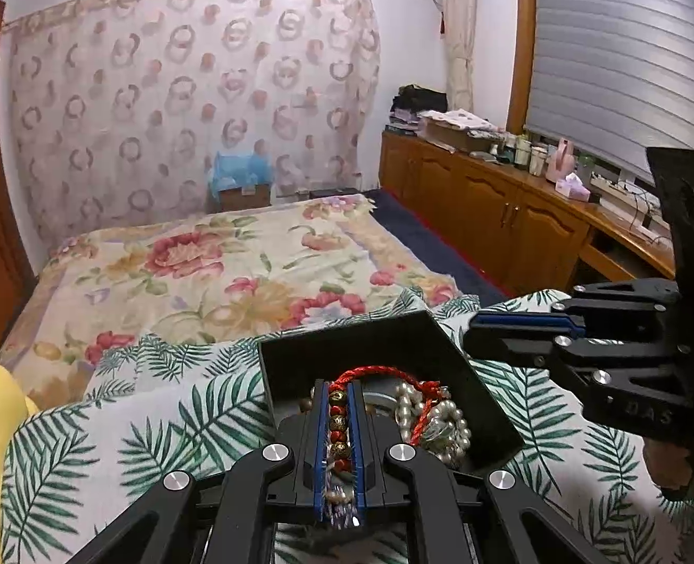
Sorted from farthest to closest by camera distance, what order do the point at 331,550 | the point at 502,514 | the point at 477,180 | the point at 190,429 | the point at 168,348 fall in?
the point at 477,180
the point at 168,348
the point at 190,429
the point at 331,550
the point at 502,514

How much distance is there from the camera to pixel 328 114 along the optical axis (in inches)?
72.61

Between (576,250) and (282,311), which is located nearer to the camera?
(282,311)

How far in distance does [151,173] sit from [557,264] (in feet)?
7.03

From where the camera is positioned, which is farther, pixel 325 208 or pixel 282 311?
pixel 325 208

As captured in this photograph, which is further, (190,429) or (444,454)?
(190,429)

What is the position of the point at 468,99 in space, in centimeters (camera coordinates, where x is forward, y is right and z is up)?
(175.3, 79.6, 121.1)

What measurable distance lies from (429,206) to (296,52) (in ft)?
4.12

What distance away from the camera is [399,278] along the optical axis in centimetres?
90.7

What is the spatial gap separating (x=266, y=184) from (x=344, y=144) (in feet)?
1.96

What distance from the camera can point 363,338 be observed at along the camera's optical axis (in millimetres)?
225

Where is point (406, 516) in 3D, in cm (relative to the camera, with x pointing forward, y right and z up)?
(6.1, 1.5, -5.6)

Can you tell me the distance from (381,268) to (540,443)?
765 millimetres

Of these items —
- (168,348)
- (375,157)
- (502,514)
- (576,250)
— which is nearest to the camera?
(502,514)

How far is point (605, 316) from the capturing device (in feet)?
0.41

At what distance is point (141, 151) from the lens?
1456 millimetres

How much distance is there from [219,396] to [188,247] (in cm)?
90.5

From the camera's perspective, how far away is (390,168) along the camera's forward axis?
6.972 ft

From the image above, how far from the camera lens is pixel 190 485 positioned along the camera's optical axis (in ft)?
0.20

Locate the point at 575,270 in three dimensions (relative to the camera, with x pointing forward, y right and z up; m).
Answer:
(1.091, 0.948, 0.072)

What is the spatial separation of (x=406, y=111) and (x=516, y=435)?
2163mm

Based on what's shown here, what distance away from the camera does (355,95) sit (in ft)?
6.01

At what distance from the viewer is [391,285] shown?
2.864ft
